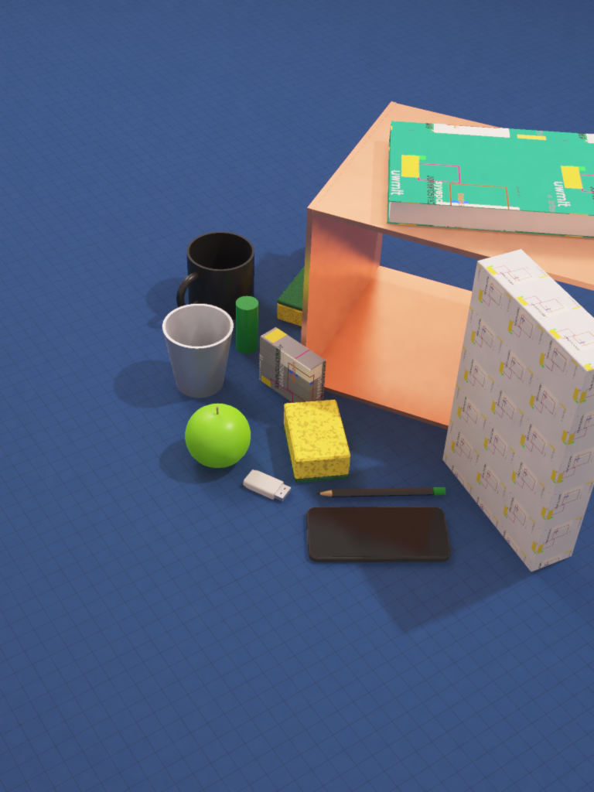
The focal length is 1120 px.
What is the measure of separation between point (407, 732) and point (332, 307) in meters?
0.554

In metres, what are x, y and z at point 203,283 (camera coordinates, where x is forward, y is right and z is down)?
(1.421, -0.118, -0.143)

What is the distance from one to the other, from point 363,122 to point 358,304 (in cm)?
49.9

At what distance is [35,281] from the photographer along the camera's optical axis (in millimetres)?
1507

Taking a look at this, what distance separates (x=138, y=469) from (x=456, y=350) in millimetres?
436

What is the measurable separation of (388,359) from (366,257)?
0.153 metres

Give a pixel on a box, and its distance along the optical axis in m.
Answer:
[525, 408], 1.090 m

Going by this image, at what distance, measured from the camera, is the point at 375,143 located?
1309mm

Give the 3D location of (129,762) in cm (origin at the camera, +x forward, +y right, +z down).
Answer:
(99.5, -14.8, 32.5)

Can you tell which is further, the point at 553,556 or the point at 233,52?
the point at 233,52

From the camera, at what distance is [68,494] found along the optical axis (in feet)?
4.024

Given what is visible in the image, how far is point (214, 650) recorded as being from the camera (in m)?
1.084

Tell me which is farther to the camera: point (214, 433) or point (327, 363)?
point (327, 363)

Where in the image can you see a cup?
[198, 362]

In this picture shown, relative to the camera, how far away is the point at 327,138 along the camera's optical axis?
71.40 inches

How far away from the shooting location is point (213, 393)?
1.351 m

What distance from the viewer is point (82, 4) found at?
215.6cm

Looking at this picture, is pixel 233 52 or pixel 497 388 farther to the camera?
pixel 233 52

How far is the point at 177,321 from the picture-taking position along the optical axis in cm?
133.7
